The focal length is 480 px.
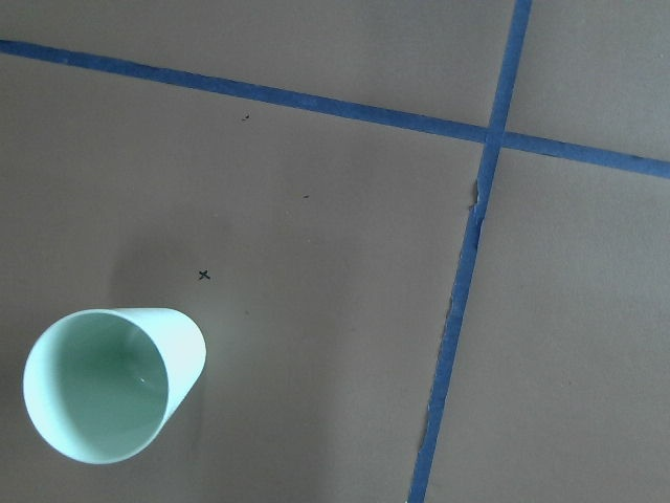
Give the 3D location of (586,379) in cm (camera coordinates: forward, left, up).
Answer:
(30.4, -15.7, -8.2)

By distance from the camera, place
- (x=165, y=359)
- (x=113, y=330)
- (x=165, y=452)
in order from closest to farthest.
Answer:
(x=165, y=359), (x=113, y=330), (x=165, y=452)

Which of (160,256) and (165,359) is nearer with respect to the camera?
(165,359)

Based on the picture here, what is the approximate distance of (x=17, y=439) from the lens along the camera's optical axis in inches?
12.85

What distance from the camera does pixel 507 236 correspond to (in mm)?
306

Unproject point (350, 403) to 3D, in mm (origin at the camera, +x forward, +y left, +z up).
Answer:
(313, -9, -100)

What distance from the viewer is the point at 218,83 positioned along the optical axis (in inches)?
12.41

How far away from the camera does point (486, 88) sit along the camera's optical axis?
305 mm

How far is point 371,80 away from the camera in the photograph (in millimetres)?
309

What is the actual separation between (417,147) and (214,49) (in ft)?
0.480

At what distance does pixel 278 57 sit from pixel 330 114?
5.0cm

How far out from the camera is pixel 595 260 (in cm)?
30.3

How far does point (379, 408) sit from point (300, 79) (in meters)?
0.218

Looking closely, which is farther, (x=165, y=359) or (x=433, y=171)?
(x=433, y=171)

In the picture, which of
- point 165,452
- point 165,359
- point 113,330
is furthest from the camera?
point 165,452

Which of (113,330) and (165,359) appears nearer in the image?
(165,359)

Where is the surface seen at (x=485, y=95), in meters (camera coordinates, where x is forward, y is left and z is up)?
(0.305, -0.094, 0.097)

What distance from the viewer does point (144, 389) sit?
31.3cm

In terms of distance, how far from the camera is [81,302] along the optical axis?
0.323 m

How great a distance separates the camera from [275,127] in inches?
12.34

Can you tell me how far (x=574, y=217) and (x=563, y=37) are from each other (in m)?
0.113

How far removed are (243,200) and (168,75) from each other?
0.096 metres

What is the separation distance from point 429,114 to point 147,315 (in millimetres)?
207
